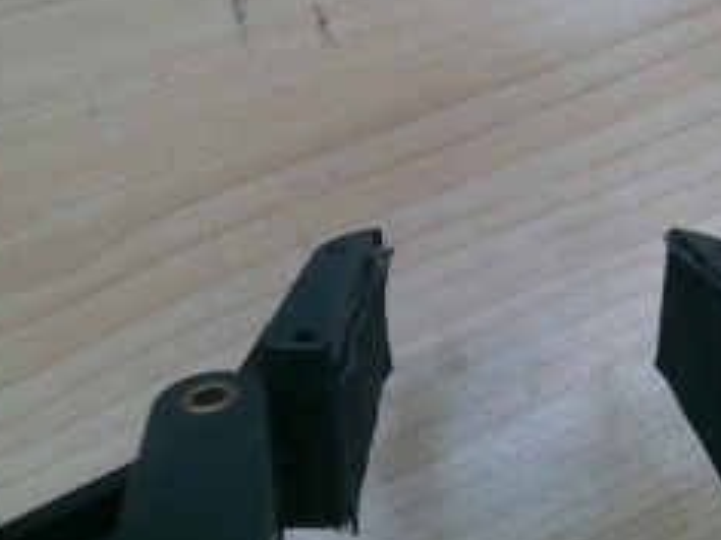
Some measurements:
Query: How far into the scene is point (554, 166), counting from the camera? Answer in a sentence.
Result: From where the picture was taken, point (554, 166) is about 5.9 inches away.
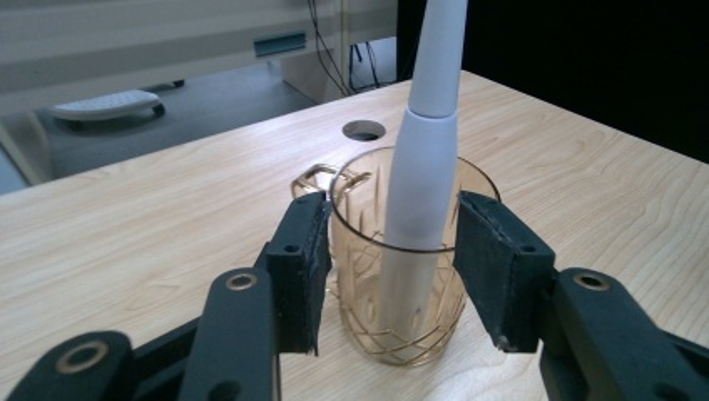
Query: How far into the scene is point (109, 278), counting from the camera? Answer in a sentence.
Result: From where the picture was taken, point (109, 278) is about 9.8 inches away.
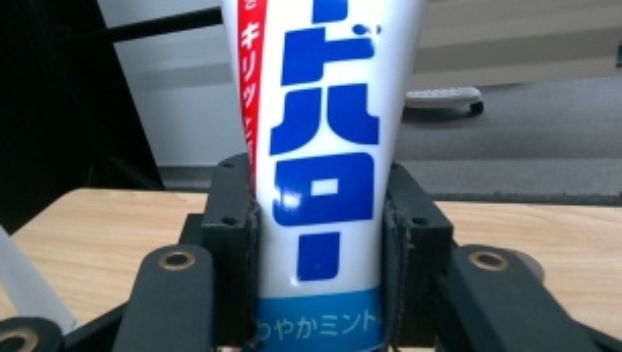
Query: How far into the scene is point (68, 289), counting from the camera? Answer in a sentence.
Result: From where the picture was taken, point (68, 289) is about 16.2 inches away.
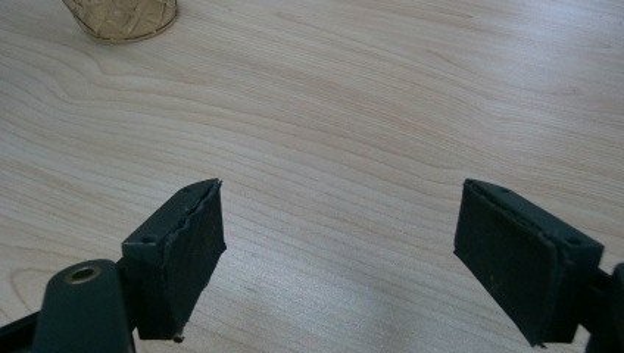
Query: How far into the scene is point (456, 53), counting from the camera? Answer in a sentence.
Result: From where the picture was taken, point (456, 53) is about 8.7 inches away.
